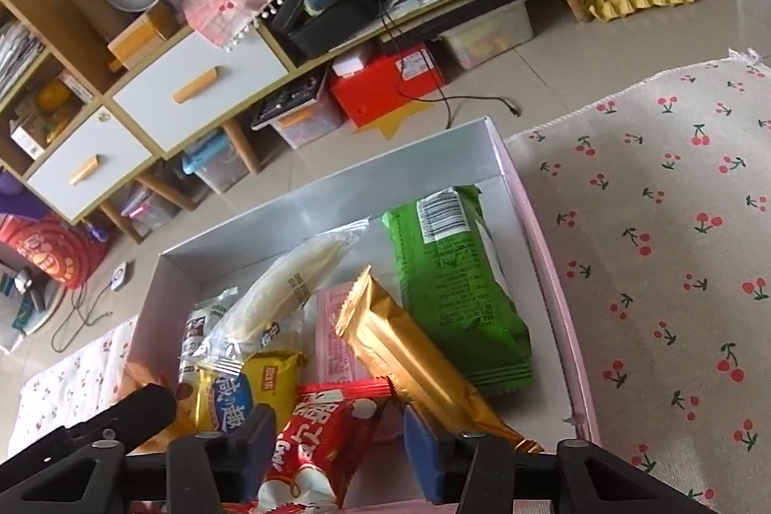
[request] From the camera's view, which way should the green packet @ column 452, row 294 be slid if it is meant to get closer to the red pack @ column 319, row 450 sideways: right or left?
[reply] left
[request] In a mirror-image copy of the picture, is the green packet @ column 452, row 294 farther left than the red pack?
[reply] yes
